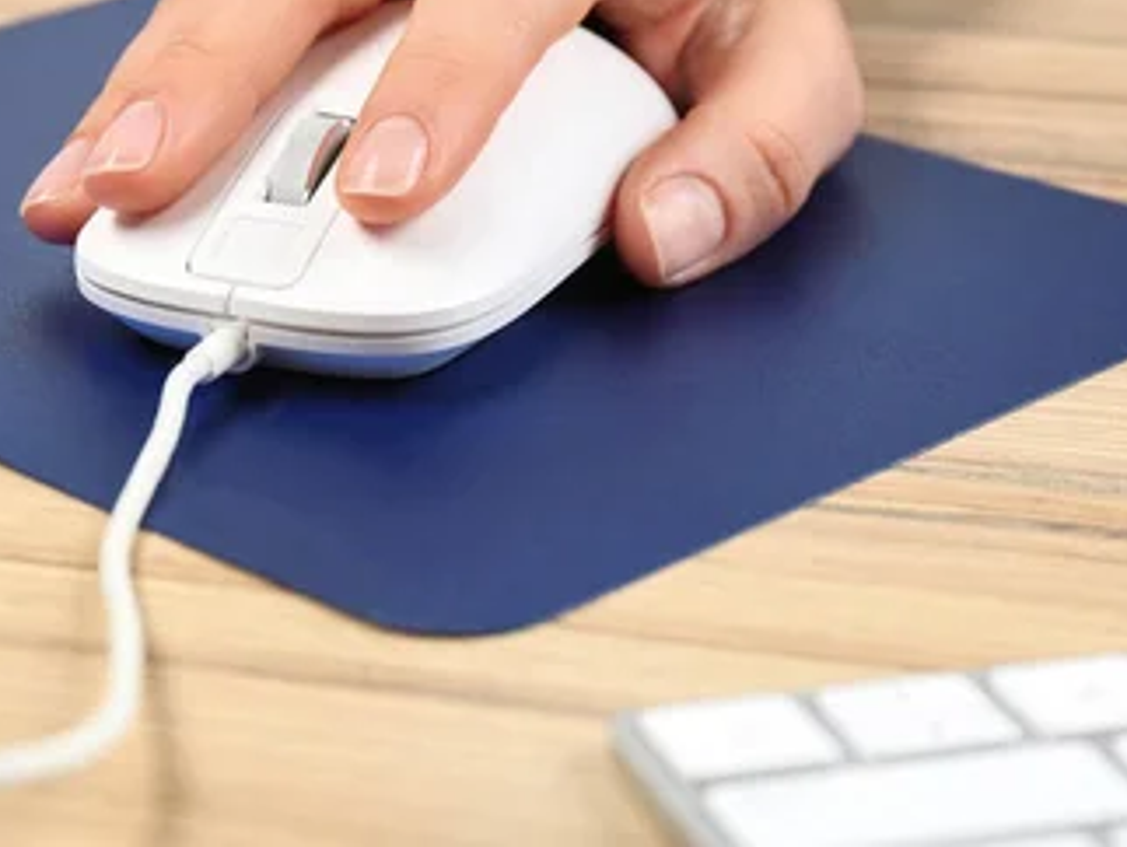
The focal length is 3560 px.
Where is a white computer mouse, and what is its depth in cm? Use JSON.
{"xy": [404, 267], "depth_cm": 46.9}
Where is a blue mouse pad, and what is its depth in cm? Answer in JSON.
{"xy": [313, 456], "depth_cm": 44.9}
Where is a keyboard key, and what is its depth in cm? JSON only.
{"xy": [1090, 694], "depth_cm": 39.2}
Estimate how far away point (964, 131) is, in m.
0.580
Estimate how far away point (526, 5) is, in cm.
50.7
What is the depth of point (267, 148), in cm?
49.3
